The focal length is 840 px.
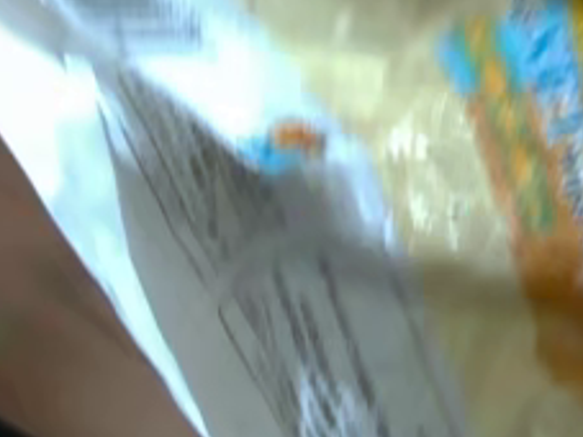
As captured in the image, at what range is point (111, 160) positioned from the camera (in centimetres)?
14.0

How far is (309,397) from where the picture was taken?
0.140 metres

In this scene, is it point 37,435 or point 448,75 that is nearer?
point 448,75

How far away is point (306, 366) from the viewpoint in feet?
0.456

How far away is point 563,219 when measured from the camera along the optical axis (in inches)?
4.81

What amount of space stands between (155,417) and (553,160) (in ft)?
0.812

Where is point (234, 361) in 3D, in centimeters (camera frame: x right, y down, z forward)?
(-0.9, 2.3, 14.4)

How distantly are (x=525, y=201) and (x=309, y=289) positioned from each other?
37 mm

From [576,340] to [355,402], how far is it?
0.037 metres

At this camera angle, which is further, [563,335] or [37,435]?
[37,435]

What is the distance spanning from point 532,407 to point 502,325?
0.014 m

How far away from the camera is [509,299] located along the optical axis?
5.05 inches

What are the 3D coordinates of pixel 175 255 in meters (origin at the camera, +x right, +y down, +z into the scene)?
(-0.018, 0.006, 0.142)

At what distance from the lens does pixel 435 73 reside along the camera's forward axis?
11.5 cm

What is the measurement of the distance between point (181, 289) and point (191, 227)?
1.1 cm

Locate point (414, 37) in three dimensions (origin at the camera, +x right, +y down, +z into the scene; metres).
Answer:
(0.017, -0.025, 0.113)

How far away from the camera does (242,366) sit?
143 millimetres

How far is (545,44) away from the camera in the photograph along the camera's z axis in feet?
0.365

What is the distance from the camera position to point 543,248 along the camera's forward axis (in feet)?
0.409
